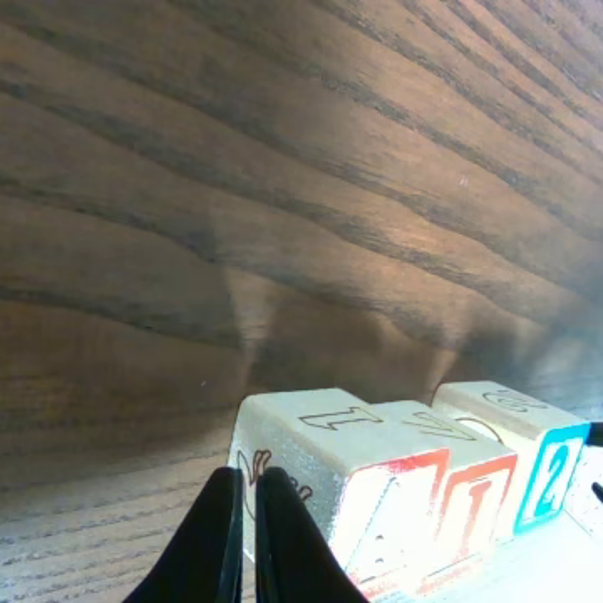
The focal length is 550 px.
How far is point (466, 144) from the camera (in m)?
0.131
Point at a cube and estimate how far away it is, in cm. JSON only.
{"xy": [365, 468], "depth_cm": 9.0}
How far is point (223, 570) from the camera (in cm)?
6.3
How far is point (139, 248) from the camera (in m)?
0.088
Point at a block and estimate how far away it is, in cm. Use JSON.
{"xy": [540, 429], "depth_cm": 13.4}
